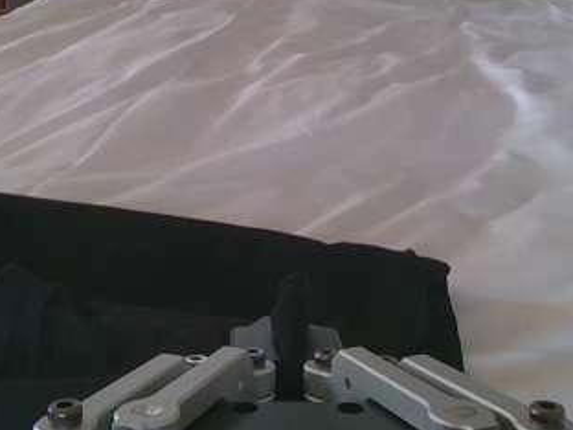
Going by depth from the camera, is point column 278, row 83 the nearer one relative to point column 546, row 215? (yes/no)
no

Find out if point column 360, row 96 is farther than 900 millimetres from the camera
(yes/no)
no

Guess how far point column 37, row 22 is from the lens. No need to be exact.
approx. 1194 millimetres

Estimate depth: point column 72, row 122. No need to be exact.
approx. 672 millimetres

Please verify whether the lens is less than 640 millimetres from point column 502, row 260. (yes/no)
yes

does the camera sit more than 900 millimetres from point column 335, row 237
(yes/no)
no

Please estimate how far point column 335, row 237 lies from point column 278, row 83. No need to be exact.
approx. 364 millimetres

